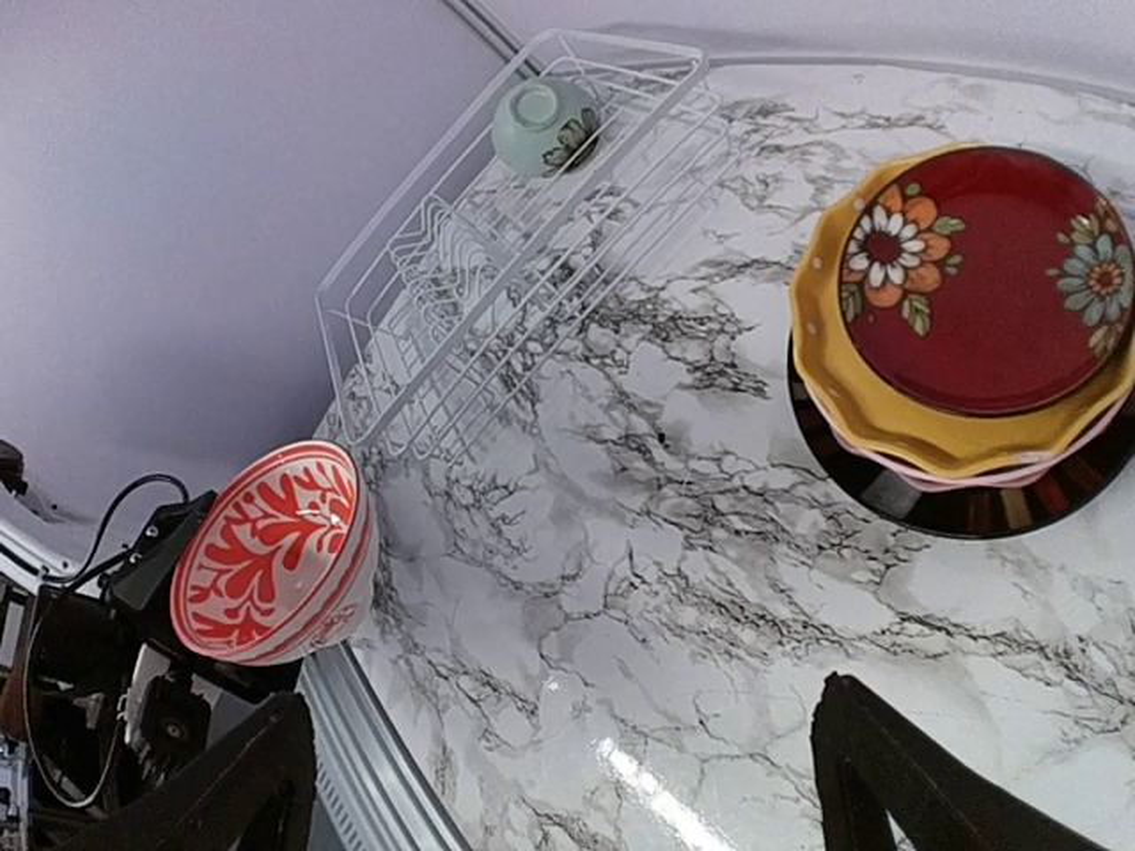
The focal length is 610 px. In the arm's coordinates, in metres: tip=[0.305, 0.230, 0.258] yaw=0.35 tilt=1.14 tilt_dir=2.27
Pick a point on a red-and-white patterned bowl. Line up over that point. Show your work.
Red-and-white patterned bowl: pixel (270, 568)
Going straight down, the gripper lands at: (852, 724)
Gap right in the image ~ -0.221 m
Gap up in the image ~ 0.082 m
Image right, in the arm's axes = (cos(yaw), sin(yaw)) = (cos(0.35), sin(0.35)) = (0.939, 0.343)
Image up, in the arm's axes = (-sin(yaw), cos(yaw)) = (-0.343, 0.939)
Move = gap right * image right + gap up * image up = -0.221 * (0.939, 0.343) + 0.082 * (-0.343, 0.939) = (-0.236, 0.001) m
Target = tip + move = (0.305, 0.230) + (-0.236, 0.001) = (0.069, 0.231) m
Distance to move = sqrt((-0.236)**2 + 0.001**2) = 0.236 m
Lined up before the move (within 0.02 m)? 0.236 >= 0.02, so no
